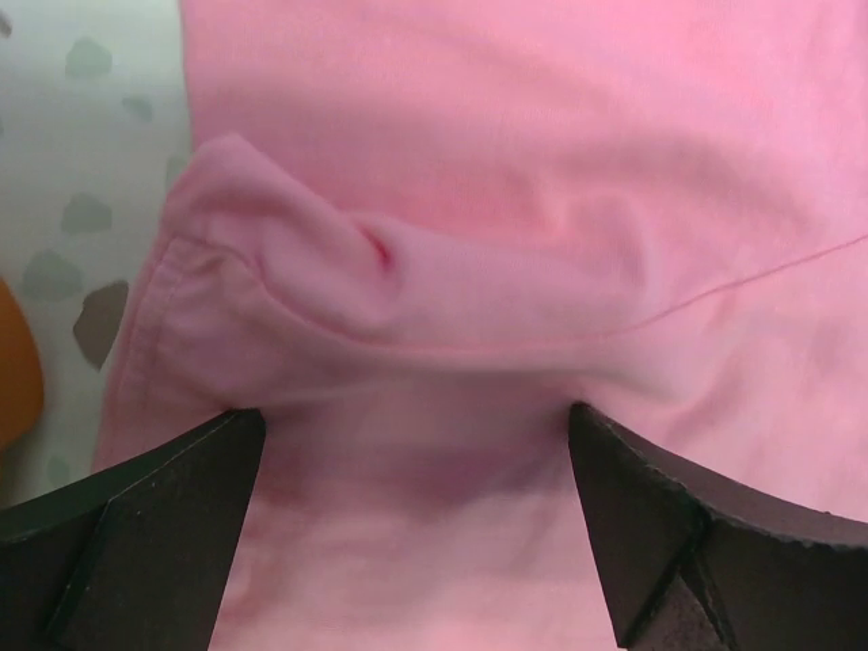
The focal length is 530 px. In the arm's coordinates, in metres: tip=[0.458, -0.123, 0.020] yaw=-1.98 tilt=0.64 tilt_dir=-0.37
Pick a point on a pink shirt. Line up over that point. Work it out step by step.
Pink shirt: at (544, 164)
Where the gripper would land: (413, 417)
Gap right in the picture ~ 0.035 m
Gap up in the picture ~ 0.068 m
Picture right, in the arm's axes = (cos(yaw), sin(yaw)) = (cos(-1.98), sin(-1.98)) = (-0.398, -0.917)
Picture up, in the arm's axes = (-sin(yaw), cos(yaw)) = (0.917, -0.398)
Move = gap right * picture right + gap up * picture up = 0.035 * (-0.398, -0.917) + 0.068 * (0.917, -0.398) = (0.048, -0.059) m
New position = tip + move = (0.458, -0.123) + (0.048, -0.059) = (0.506, -0.182) m
Distance to move = sqrt(0.048**2 + (-0.059)**2) = 0.076 m
Lined up already (within 0.02 m)? 0.076 >= 0.02, so no
